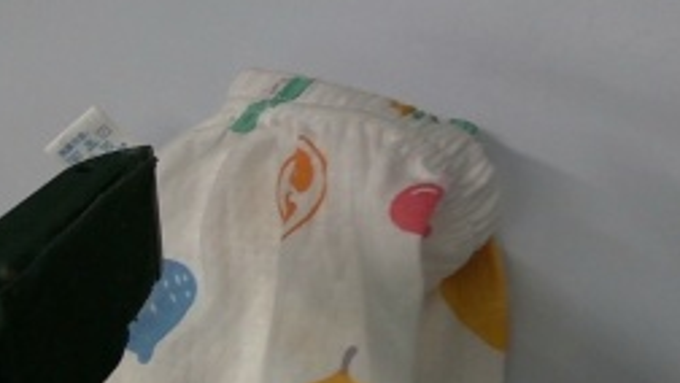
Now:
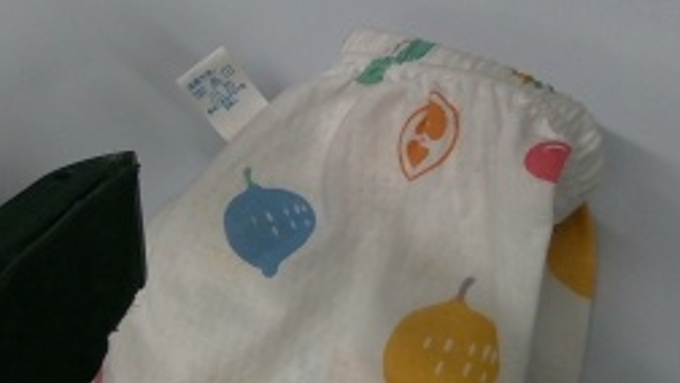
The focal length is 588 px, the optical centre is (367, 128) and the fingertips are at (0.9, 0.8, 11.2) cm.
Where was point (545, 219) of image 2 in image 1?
[415, 277]
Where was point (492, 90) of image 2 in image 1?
[361, 129]
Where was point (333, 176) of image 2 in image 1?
[210, 240]
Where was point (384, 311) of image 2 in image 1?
out of view
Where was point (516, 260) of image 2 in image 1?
[390, 326]
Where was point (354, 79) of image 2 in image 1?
[230, 128]
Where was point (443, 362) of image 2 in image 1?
out of view
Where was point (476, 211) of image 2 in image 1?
[350, 270]
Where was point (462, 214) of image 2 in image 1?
[336, 275]
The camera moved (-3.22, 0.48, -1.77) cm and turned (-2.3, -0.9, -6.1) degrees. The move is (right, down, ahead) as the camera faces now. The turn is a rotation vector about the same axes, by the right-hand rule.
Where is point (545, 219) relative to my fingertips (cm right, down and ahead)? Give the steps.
Match in image 1: (415, 277)
Lens distortion: small
Without the rotation = (415, 277) rotated by (2.3, 0.9, 6.1) degrees = (409, 257)
Disparity in x = 409 - 545 = -136 px
Pixels from centre = 409 - 367 = 42 px
Depth = (focal length * move right - pixels from centre * move ahead) / disparity = (588 * (-3.22) - 42 * (-1.77)) / (-136) = (-1893.36 - (-74.34)) / (-136) = -1819.02 / (-136) = 13.4 cm
Right of the camera = (x - centre x) * depth / focal length = (545 - 367) * 13.4 / 588 = 4.1 cm
Down from the camera = (y - centre y) * depth / focal length = (219 - 128) * 13.4 / 588 = 2.1 cm
Offset = (right, down, depth) - fingertips = (4.1, 2.1, 13.4) - (0.9, 0.8, 11.2) = (3.2, 1.3, 2.2) cm
Between the fingers? no
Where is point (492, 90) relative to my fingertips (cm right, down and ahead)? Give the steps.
Match in image 1: (361, 129)
Lens distortion: small
Without the rotation = (361, 129) rotated by (2.3, 0.9, 6.1) degrees = (371, 105)
Disparity in x = 371 - 492 = -121 px
Pixels from centre = 371 - 367 = 4 px
Depth = (focal length * move right - pixels from centre * move ahead) / disparity = (588 * (-3.22) - 4 * (-1.77)) / (-121) = (-1893.36 - (-7.08)) / (-121) = -1886.28 / (-121) = 15.6 cm
Right of the camera = (x - centre x) * depth / focal length = (492 - 367) * 15.6 / 588 = 3.3 cm
Down from the camera = (y - centre y) * depth / focal length = (90 - 128) * 15.6 / 588 = -1.0 cm
Offset = (right, down, depth) - fingertips = (3.3, -1.0, 15.6) - (0.9, 0.8, 11.2) = (2.4, -1.8, 4.4) cm
Between the fingers? no
